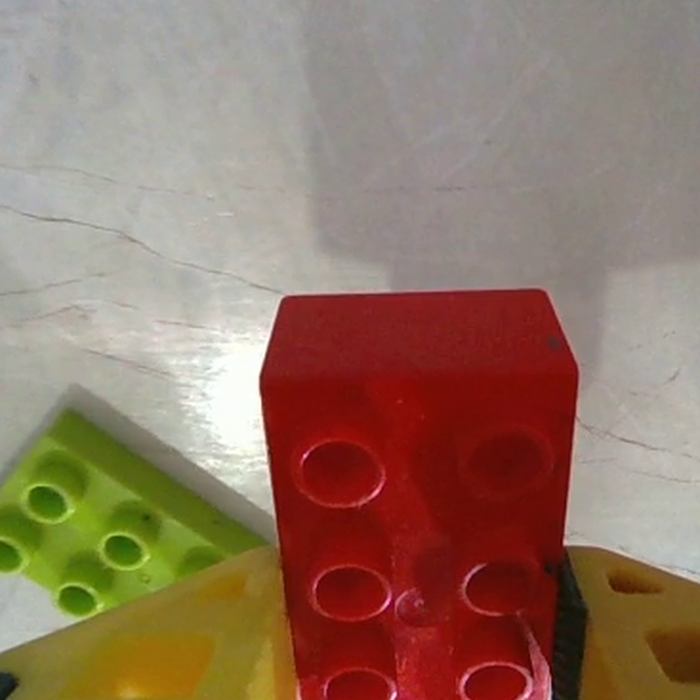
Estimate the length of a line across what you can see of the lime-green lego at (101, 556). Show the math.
Actual span ≈ 3.2 cm
Edge pixels: (65, 609), (160, 470)
Apparent span = sqrt((160 - 65)^2 + (609 - 470)^2) = 168 px
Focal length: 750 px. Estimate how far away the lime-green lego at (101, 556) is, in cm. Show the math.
Distance = focal length * actual span / apparent span = 750 * 3.2 / 168 = 14.3 cm
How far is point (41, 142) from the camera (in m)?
0.121
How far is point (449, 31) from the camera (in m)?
0.114
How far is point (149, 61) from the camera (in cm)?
11.6
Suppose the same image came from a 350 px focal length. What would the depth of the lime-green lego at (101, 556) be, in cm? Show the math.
Distance = focal length * actual span / apparent span = 350 * 3.2 / 168 = 6.7 cm
